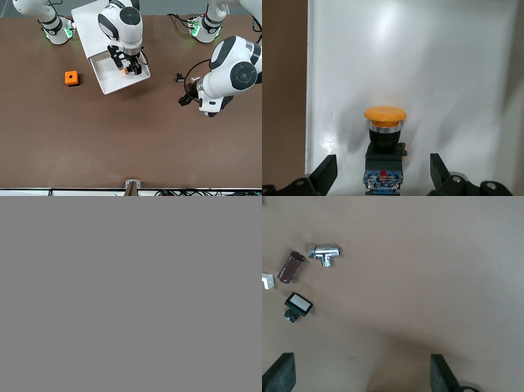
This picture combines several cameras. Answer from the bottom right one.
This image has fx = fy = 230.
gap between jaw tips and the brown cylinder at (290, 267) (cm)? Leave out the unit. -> 32.7
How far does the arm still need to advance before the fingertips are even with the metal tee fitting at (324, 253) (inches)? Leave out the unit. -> 10.7
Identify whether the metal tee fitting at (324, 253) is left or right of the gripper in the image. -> left
